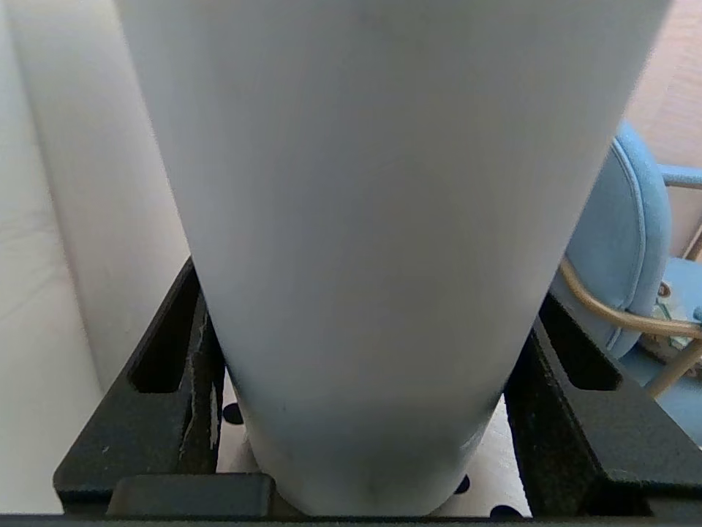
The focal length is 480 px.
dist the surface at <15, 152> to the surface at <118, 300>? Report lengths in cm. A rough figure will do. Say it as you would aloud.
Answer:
Five centimetres
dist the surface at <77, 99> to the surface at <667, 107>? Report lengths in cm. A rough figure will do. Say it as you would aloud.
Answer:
One hundred twenty-six centimetres
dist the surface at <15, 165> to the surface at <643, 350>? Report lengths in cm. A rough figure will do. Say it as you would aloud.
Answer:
Eighty centimetres
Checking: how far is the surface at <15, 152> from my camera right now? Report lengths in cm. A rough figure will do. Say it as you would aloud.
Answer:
Eight centimetres
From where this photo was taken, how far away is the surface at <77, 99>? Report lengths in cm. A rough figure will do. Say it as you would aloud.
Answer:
Nine centimetres
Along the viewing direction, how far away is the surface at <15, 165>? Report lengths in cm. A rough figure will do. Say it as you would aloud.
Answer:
Nine centimetres
